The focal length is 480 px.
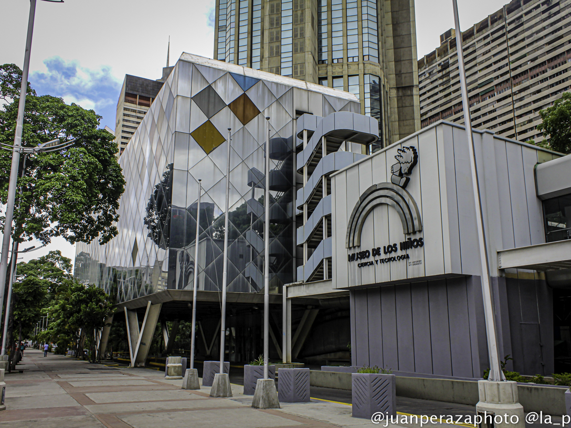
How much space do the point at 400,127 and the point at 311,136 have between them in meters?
40.3

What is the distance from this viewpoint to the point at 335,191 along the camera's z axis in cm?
2558

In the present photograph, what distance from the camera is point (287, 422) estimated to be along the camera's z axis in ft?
39.4

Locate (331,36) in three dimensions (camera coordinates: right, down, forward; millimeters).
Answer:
(6652, -25429, 68964)

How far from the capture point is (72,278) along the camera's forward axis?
7456cm

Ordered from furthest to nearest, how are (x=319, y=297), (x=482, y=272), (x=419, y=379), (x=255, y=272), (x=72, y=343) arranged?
1. (x=72, y=343)
2. (x=255, y=272)
3. (x=319, y=297)
4. (x=419, y=379)
5. (x=482, y=272)

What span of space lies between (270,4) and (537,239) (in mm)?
62050

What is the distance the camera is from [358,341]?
22325 millimetres

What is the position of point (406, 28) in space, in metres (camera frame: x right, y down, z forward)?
(19.46, -29.79, 77.08)

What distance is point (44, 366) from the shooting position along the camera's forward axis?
4046cm

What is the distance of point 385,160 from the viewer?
72.3ft

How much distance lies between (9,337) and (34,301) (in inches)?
115

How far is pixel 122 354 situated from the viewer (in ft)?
199

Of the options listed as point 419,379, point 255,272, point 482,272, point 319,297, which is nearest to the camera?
point 482,272

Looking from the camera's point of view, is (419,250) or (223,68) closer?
(419,250)

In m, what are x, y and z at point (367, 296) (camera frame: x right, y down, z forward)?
(3.80, 3.83, 22.29)

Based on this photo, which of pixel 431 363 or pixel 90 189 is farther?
pixel 90 189

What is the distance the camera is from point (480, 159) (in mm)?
19098

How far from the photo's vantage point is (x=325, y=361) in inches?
1474

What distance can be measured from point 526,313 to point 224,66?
28.5 metres

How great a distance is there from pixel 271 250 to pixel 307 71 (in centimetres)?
3611

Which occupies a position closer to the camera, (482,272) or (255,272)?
(482,272)

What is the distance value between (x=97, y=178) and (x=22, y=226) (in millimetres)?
5606
